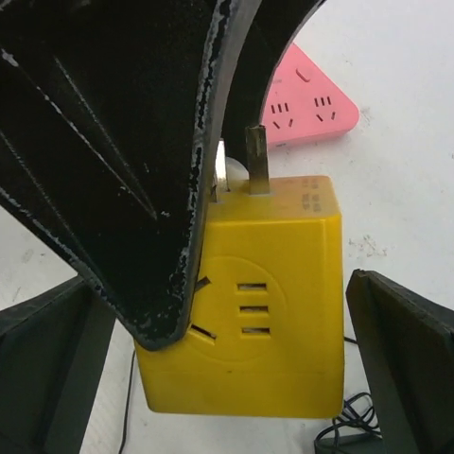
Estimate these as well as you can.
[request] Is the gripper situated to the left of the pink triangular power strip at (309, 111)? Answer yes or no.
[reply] Yes.
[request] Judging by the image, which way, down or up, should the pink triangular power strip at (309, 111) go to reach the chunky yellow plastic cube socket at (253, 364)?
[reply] Down.
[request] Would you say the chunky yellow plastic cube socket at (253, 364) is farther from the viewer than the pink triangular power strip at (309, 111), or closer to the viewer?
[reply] Closer.
